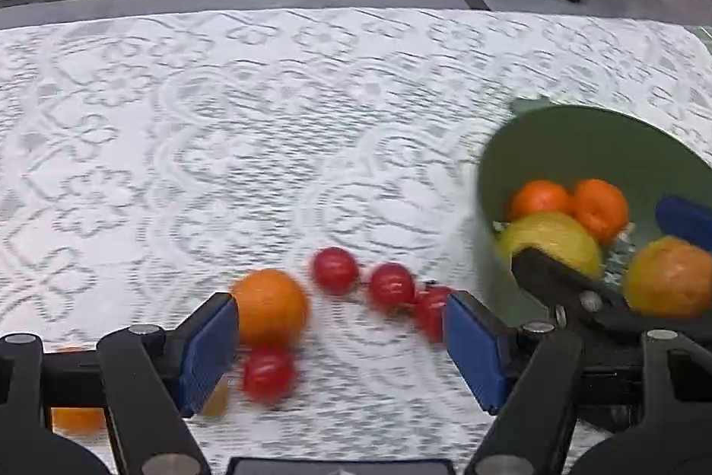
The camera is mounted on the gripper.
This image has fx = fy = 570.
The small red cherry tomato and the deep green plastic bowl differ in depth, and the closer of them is the small red cherry tomato.
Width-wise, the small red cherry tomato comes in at 2.9 cm.
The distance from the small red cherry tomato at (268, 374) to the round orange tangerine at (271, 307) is 3.6 cm.
